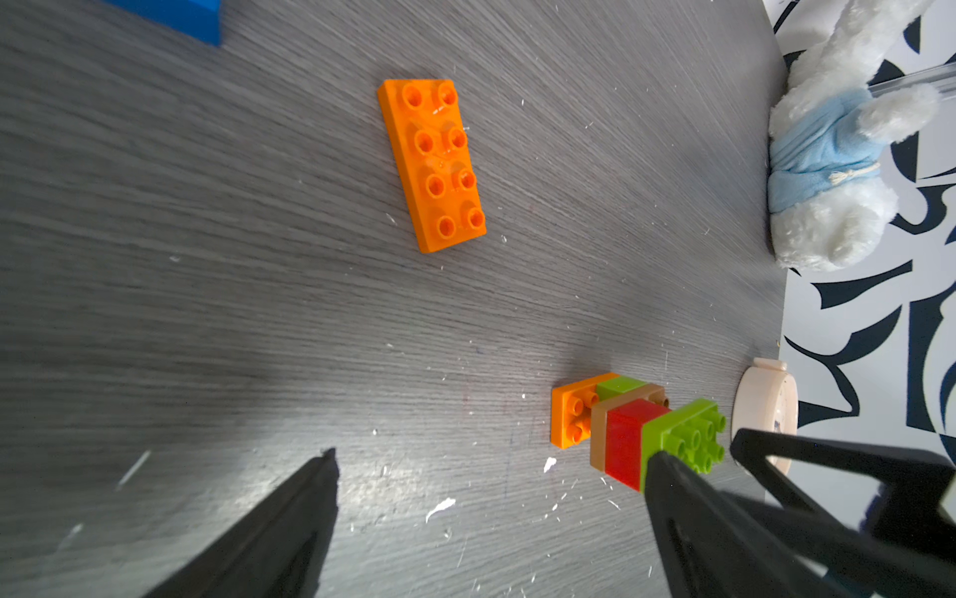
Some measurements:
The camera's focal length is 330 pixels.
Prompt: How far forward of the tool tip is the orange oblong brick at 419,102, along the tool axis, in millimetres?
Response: Around 86 mm forward.

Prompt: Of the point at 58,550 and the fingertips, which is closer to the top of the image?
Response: The fingertips are closer to the top edge than the point at 58,550.

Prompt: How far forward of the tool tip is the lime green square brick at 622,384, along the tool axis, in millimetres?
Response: Around 101 mm forward.

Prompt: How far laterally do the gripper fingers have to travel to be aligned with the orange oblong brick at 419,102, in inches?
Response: Just about 1.0 in to the left.

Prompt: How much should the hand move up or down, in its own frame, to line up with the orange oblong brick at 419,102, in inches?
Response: The up/down move of the end effector in its own frame that lines it up with the orange oblong brick at 419,102 is 3.5 in up.

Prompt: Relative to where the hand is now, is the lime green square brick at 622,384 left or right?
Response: Going by the photo, right.

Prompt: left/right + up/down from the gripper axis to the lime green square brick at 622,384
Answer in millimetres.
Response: Move the gripper 87 mm to the right and 59 mm down.

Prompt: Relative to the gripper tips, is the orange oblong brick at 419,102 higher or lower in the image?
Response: The orange oblong brick at 419,102 is higher in the image.

